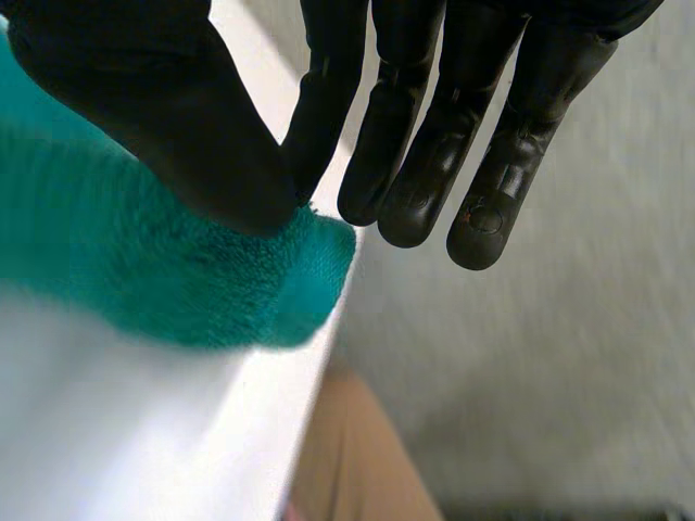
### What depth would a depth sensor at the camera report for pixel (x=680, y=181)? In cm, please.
approximately 59.3 centimeters

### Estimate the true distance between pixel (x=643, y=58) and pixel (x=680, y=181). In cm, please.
approximately 18.7 centimeters

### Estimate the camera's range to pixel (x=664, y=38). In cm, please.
approximately 50.8 centimeters

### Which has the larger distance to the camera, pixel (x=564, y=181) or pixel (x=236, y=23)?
pixel (x=564, y=181)

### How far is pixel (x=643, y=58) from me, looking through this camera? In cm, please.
approximately 52.3 centimeters

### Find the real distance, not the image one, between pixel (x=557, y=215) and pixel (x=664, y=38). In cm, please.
approximately 25.2 centimeters

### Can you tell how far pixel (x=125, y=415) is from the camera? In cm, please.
approximately 21.1 centimeters

